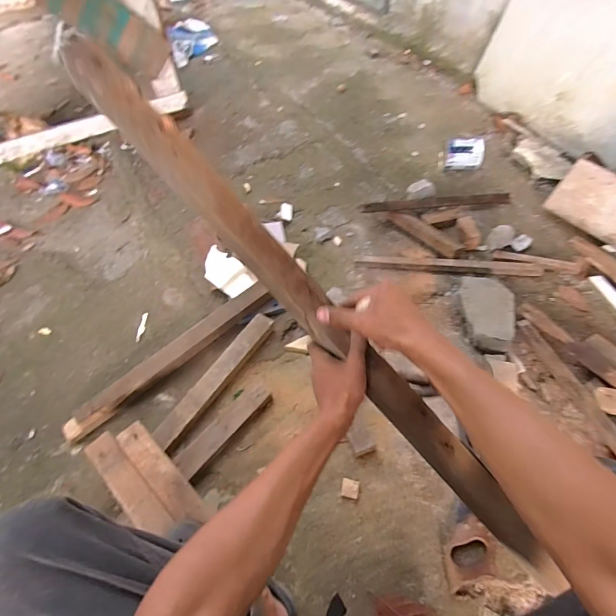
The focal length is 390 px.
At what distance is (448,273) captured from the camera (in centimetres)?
120.1

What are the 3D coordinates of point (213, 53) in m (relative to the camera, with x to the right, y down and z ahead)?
(-0.591, -1.586, 2.412)

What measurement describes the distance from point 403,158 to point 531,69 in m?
0.625

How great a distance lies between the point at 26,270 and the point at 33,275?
3.7 cm

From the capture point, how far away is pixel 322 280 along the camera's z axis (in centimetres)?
125.3

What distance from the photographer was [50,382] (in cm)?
107.4

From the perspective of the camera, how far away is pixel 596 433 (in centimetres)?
88.2

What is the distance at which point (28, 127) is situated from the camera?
1.812 m

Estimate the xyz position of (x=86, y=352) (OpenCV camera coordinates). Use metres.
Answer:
(-0.642, 0.130, 1.121)

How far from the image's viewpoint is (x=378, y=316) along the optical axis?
44.0cm

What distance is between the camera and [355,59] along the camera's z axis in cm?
216.1

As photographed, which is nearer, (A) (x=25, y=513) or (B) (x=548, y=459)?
(B) (x=548, y=459)

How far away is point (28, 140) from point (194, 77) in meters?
0.934

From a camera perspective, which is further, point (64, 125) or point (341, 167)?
point (64, 125)

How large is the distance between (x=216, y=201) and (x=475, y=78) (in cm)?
186.1

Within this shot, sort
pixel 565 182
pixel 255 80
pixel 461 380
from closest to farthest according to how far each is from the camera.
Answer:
pixel 461 380 < pixel 565 182 < pixel 255 80

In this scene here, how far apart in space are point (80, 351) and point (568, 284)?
1.461 meters

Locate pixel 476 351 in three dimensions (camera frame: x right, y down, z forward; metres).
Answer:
(0.453, 0.117, 1.037)

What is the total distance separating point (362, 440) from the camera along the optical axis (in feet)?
2.915

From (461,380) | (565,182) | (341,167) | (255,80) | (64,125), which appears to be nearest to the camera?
(461,380)

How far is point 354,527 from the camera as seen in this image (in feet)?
2.661

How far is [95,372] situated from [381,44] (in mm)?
2276

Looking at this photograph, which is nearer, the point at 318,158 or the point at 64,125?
the point at 318,158
